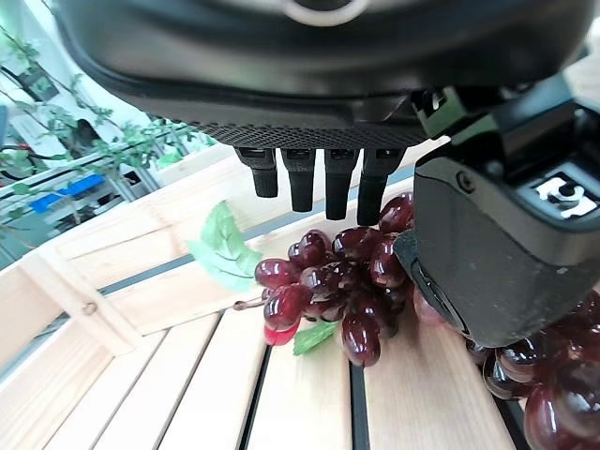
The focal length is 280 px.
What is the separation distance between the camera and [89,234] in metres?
0.281

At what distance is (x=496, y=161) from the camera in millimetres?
66

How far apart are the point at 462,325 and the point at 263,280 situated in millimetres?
127

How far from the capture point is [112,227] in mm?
276

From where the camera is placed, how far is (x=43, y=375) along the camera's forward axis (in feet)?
0.858

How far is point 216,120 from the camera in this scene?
0.209 ft

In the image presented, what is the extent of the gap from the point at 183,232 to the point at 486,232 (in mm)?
259

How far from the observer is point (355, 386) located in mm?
182

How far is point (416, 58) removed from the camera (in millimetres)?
48

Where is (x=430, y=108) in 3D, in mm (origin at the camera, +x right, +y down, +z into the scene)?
(25, -27, 61)

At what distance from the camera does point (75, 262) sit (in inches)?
11.43

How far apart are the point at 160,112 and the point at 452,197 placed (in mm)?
74

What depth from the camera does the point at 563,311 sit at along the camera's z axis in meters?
0.077

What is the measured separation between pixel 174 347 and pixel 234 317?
2.74 inches

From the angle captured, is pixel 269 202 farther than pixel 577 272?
Yes

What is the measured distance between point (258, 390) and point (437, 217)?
18.9cm

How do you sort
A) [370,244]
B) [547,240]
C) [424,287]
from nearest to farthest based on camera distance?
[547,240] < [424,287] < [370,244]

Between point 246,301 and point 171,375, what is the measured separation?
9.2 centimetres

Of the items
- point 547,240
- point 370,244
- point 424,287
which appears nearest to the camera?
point 547,240

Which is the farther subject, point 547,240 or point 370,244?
point 370,244

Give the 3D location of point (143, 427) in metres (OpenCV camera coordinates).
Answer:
(-0.133, 0.151, 0.225)

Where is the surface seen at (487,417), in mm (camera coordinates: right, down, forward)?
(82, 87, 137)
